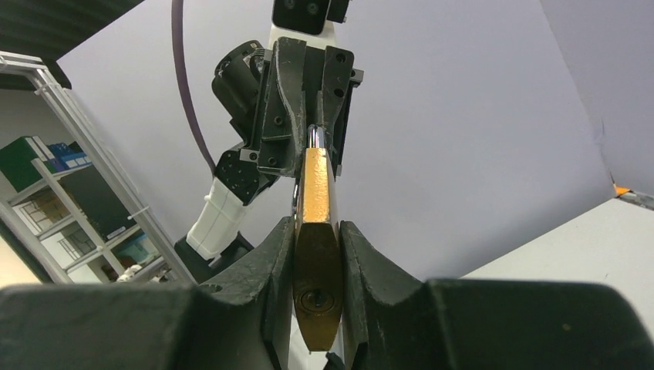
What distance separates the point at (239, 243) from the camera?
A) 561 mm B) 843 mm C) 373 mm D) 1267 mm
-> A) 561 mm
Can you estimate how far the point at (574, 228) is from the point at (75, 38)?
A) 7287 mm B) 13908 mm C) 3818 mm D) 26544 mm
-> C) 3818 mm
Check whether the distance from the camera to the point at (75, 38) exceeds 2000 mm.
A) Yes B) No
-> A) Yes
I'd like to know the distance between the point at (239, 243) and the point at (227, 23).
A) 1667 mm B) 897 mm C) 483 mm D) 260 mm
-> C) 483 mm
